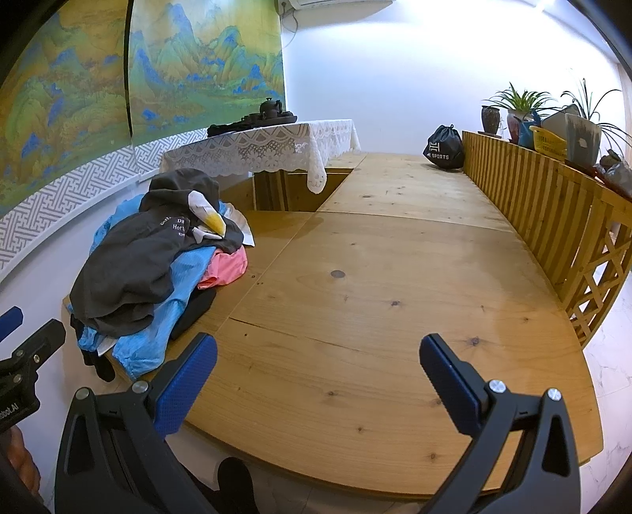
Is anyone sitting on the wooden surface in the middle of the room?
No, nobody is sitting on it.

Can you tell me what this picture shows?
Two black gripper jaws with blue pads reach toward a broad wooden surface holding a heap of clothes and a black bag, with a lace-covered table, potted plants and a landscape mural around it.

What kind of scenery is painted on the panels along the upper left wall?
Blue and green mountains

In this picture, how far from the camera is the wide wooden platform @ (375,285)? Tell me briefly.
0.467 m.

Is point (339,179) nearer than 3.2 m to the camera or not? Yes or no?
Yes

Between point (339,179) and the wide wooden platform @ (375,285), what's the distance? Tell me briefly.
roughly 1.037 m

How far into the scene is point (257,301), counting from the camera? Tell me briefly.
About 0.462 m from the camera.

